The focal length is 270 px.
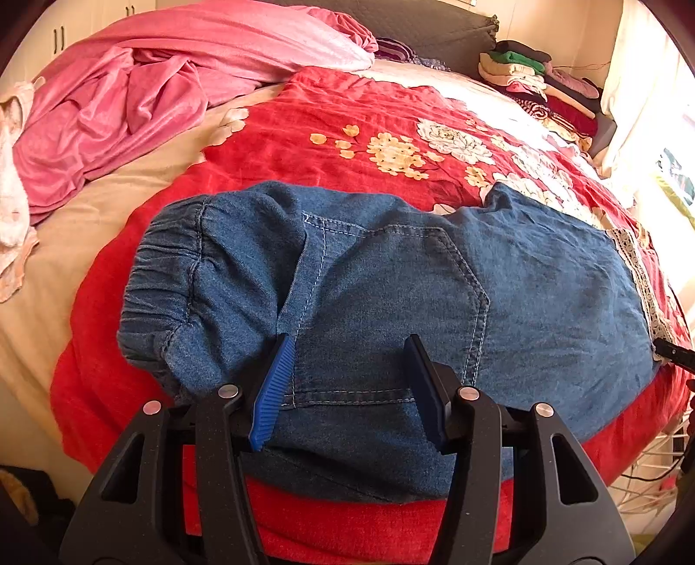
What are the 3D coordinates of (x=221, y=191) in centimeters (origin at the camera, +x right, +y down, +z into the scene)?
(-10.6, -7.3, 20.1)

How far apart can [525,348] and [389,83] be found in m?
0.636

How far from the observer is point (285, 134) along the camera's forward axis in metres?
0.253

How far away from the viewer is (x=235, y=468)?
1.80 inches

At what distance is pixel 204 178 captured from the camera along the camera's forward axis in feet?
0.677

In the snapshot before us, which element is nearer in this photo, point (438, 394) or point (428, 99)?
point (438, 394)

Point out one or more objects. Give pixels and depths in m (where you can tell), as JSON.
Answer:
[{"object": "red floral blanket", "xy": [329, 112], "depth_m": 0.276}, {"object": "pink quilt", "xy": [130, 96]}]

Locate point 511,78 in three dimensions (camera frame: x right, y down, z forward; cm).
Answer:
(103.5, -125.3, 109.2)

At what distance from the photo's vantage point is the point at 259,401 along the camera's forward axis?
0.071 m

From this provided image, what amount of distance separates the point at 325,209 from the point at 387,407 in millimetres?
106

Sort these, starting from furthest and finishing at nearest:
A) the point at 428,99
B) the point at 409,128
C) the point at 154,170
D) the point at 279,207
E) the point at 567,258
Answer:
the point at 428,99, the point at 409,128, the point at 154,170, the point at 567,258, the point at 279,207

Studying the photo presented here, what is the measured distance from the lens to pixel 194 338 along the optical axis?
87 millimetres

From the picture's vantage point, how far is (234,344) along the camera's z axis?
0.308ft

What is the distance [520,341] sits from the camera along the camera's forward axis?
0.132 m

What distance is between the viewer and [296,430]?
0.091 metres

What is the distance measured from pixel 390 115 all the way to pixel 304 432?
0.362m

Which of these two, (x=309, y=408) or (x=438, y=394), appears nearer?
(x=438, y=394)

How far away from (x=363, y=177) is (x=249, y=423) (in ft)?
0.712
